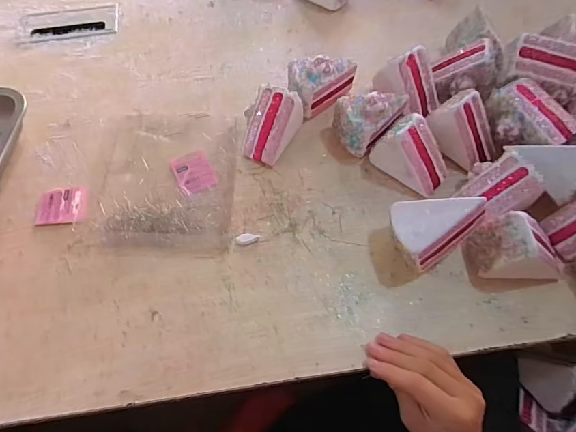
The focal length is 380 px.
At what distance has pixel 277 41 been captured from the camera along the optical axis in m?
0.613

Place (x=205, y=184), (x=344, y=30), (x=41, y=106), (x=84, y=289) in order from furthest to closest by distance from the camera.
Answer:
(x=344, y=30) → (x=41, y=106) → (x=205, y=184) → (x=84, y=289)

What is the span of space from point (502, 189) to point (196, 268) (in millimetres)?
340

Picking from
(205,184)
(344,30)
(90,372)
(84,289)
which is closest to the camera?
(90,372)

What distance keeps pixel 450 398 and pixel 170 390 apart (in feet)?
0.819

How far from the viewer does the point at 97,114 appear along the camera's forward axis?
0.517 m

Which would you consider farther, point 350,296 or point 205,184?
point 205,184

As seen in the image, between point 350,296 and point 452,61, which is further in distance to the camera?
point 452,61

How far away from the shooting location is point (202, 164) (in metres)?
0.479

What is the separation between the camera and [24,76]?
53.9 cm

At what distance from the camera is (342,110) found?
1.571 ft

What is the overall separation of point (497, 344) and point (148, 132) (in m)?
0.470

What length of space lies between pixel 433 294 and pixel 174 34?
0.534m

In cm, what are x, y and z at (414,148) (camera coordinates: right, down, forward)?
(14.1, -7.6, 45.3)

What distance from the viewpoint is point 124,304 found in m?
0.389

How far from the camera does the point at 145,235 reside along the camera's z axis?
42.2 cm

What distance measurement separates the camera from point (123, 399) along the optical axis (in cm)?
34.6

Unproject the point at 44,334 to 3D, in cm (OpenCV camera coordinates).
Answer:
(-25.0, 12.2, 36.9)

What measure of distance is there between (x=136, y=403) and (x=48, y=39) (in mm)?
572

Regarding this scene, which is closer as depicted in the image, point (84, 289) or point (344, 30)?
point (84, 289)

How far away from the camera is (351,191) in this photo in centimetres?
48.5

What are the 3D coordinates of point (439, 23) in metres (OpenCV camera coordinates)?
(0.235, -0.301, 0.639)

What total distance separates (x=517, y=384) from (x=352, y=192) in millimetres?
307
